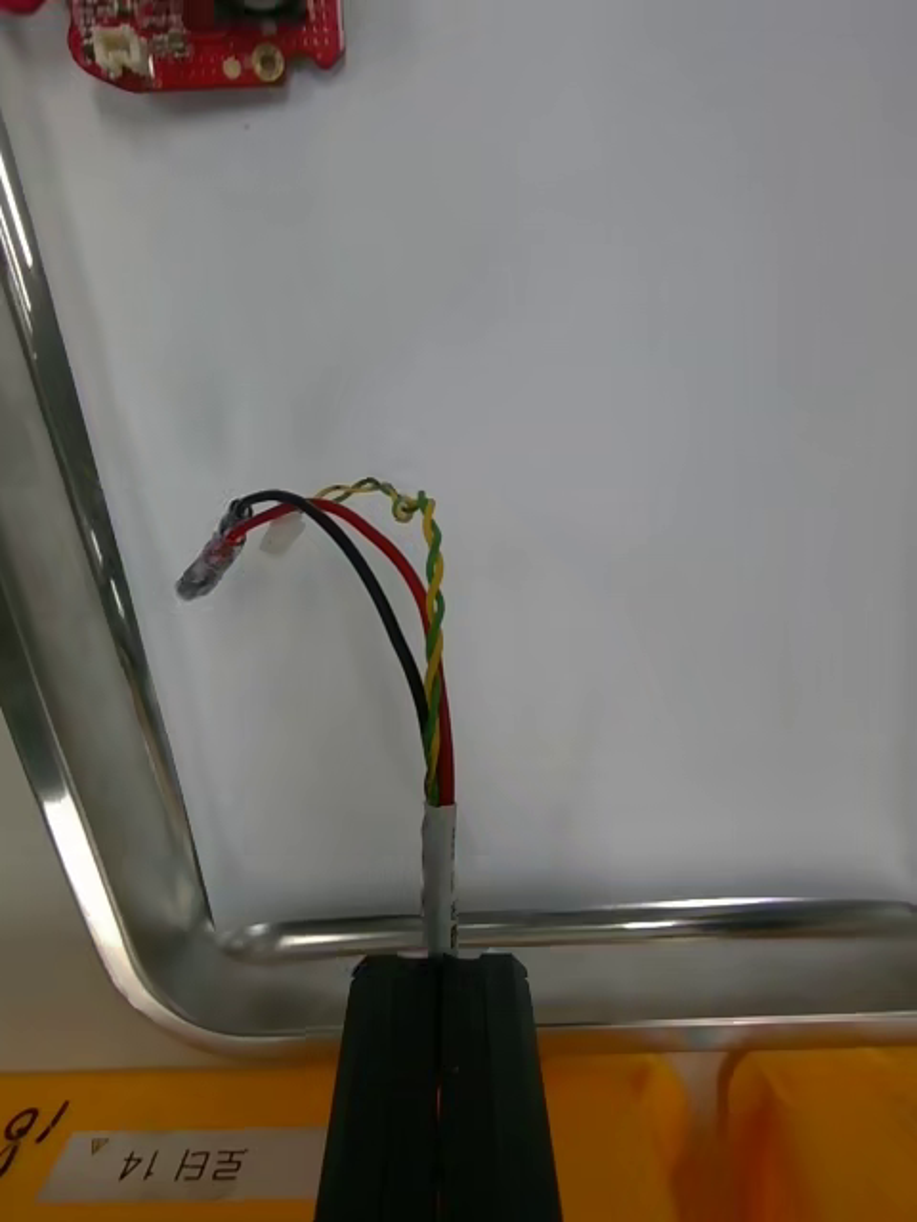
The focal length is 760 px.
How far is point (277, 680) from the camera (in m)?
0.196
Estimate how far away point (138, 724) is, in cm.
19.8
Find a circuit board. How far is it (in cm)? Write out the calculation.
Location: (125, 44)
Opposite edges: (69, 45), (342, 45)
Size in the image = 342 - 69 = 273 px
Real size: about 5.1 cm
Distance from the camera = focal length * real size / size in the image = 760 * 5.1 / 273 = 14.2 cm
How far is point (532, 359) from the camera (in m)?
0.164
